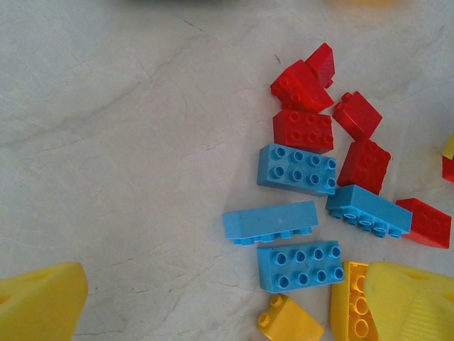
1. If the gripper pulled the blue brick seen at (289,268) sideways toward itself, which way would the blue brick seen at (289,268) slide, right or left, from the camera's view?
Left.
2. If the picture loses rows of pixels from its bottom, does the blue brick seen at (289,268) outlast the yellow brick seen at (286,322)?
Yes.
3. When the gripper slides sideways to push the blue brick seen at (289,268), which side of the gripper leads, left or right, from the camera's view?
Right.
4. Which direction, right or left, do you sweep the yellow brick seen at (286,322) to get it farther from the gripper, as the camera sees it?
Right.
